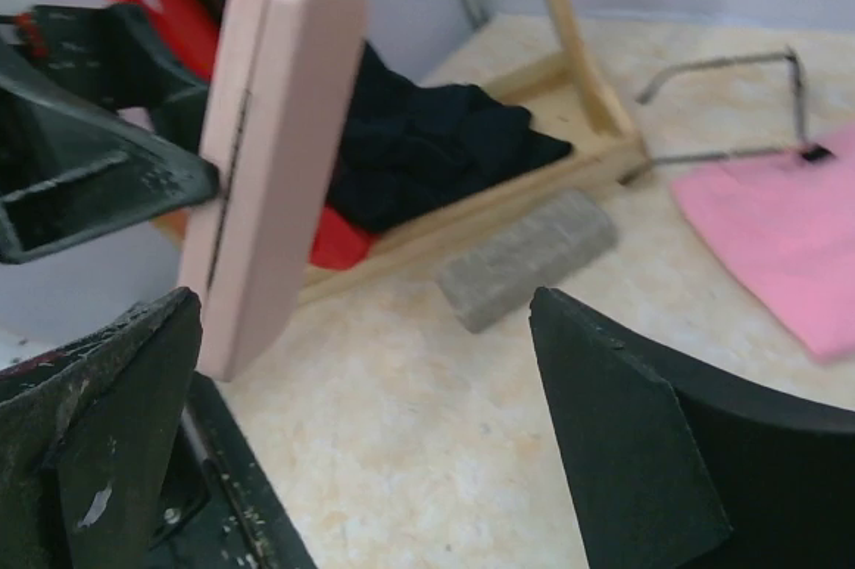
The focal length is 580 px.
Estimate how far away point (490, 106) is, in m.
0.693
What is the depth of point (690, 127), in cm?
57.8
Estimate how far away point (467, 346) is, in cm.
52.1
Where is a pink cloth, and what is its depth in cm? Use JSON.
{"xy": [774, 215], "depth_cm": 44.3}
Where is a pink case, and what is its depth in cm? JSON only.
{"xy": [290, 46], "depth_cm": 18.2}
